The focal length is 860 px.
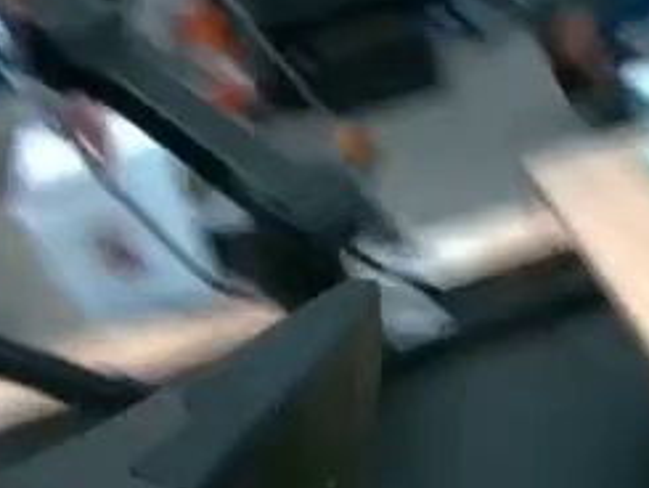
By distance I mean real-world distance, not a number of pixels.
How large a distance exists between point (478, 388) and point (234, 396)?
54.4cm

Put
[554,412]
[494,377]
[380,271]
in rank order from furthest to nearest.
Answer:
[380,271] > [494,377] > [554,412]

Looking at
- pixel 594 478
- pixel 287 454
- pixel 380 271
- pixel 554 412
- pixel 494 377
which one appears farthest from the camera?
pixel 380 271

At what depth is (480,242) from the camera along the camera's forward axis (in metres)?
0.752

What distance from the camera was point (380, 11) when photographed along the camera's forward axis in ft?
12.788

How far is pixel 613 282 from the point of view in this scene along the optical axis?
1.324 feet

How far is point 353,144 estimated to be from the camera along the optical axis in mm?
3427

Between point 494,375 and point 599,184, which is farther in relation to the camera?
point 494,375

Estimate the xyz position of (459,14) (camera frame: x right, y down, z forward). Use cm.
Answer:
(68.0, -116.1, 422.8)

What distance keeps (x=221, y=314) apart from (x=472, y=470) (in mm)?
322

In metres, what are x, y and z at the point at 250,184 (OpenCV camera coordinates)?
(-0.049, -0.043, 0.624)

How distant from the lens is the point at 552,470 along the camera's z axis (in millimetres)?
510

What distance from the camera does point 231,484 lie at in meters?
0.069

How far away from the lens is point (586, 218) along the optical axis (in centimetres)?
46.3

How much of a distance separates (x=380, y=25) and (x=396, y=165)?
93.5 cm

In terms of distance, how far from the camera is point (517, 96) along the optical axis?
11.313 feet

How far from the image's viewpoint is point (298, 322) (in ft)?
0.305

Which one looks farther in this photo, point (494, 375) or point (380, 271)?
point (380, 271)

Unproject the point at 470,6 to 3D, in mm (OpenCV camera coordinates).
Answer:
(731, -1199, 4205)

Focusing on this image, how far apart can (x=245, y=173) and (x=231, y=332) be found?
0.580 ft

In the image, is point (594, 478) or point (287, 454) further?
point (594, 478)

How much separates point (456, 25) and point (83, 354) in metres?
3.789

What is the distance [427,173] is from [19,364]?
2489 mm
